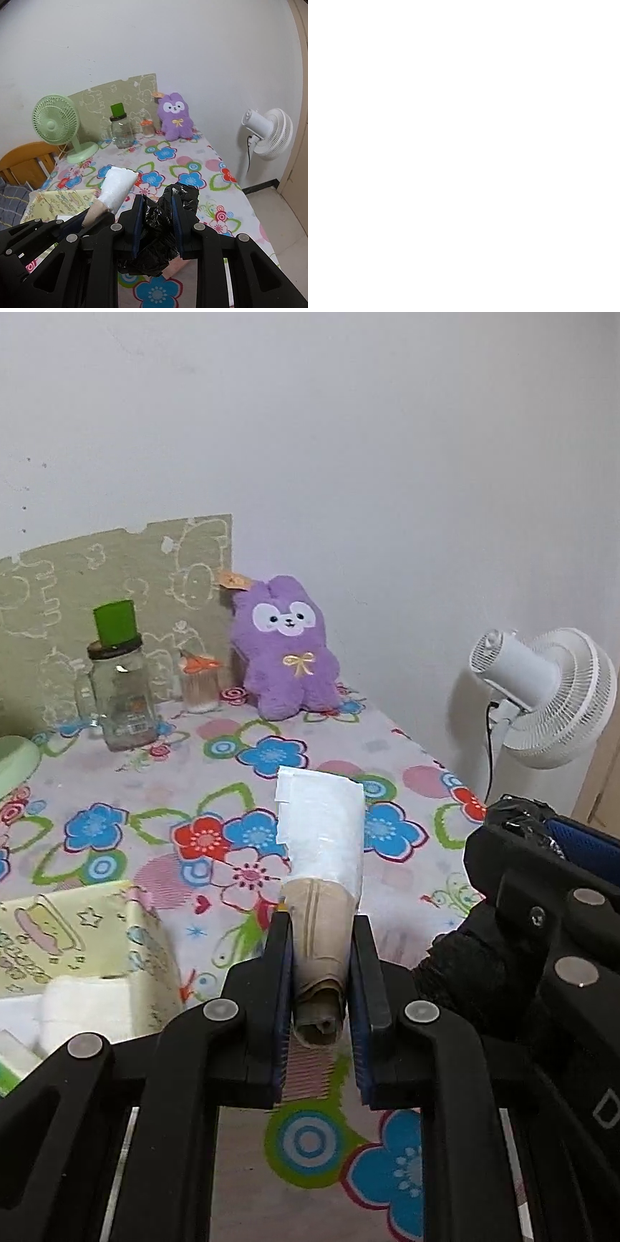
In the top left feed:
the point at x=226, y=202/the point at x=248, y=149 closer to camera ... The point at x=226, y=202.
3D dist the point at x=190, y=85 to the point at x=76, y=166 ... 63.5 cm.
depth reading for the point at x=76, y=166 ... 56.3 cm.
viewer distance to the point at x=190, y=85 ... 62.5 cm.
further back: the point at x=138, y=46 or the point at x=271, y=182 ... The point at x=271, y=182.
line length the point at x=271, y=182 to the point at x=226, y=202 ... 119.4 cm.
viewer distance to the point at x=94, y=58 ... 52.8 cm.
spatial distance the point at x=94, y=58 to the point at x=138, y=46 ... 20.6 cm.
